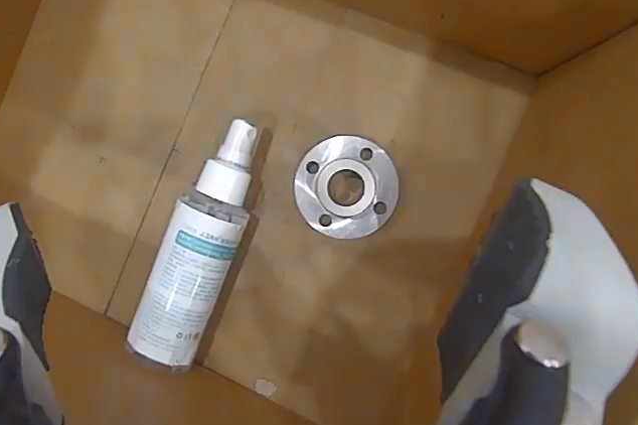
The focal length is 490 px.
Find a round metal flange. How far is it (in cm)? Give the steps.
Pixel: (345, 182)
Opposite edges: (295, 186), (399, 186)
Apparent span = 399 - 295 = 104 px
True span ≈ 5.5 cm
Distance from the camera = focal length × true span / apparent span = 490 × 5.5 / 104 = 25.9 cm
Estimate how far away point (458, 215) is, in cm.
25.5
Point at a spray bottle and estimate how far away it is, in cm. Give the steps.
Pixel: (206, 227)
Opposite edges: (153, 362), (247, 122)
Apparent span = √((247 - 153)² + (362 - 122)²) = 258 px
True span ≈ 13.4 cm
Distance from the camera = focal length × true span / apparent span = 490 × 13.4 / 258 = 25.4 cm
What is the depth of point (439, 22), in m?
0.233
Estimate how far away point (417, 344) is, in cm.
26.0
